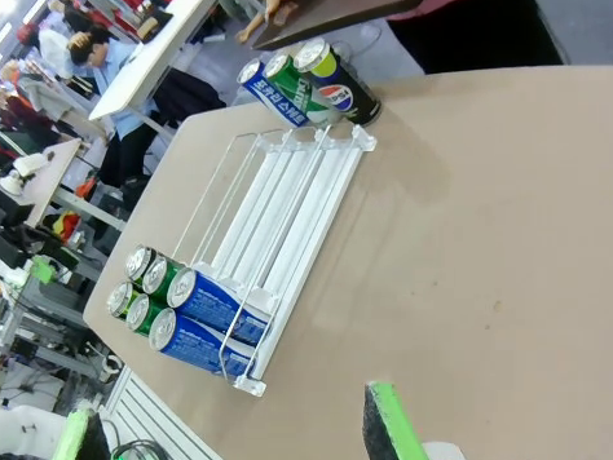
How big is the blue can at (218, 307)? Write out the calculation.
Actual size ≈ 13.2 cm
Edges: (171, 282), (263, 332)
Size in pixels = √((263 − 171)² + (332 − 282)²) = 105 px
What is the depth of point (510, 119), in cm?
47.6
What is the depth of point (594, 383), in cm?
31.4
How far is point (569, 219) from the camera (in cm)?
38.4
